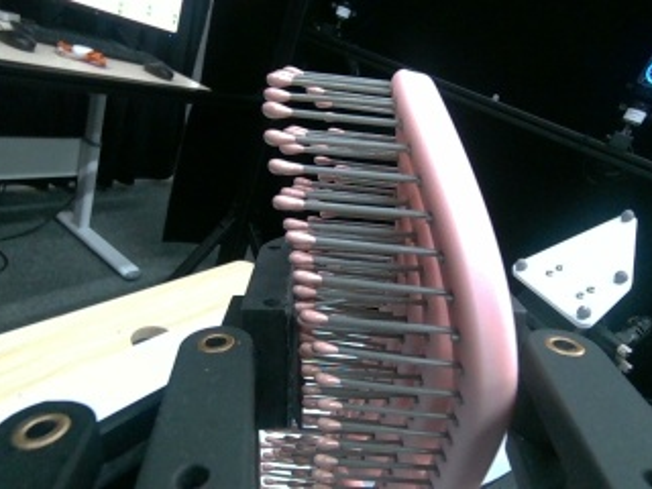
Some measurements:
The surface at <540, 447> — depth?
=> Close to 6.7cm.
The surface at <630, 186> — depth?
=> Close to 109.1cm.
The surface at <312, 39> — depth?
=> Close to 140.5cm.
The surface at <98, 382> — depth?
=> Close to 39.5cm.
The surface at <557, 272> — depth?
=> Close to 24.2cm.
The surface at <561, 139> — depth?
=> Close to 109.8cm.
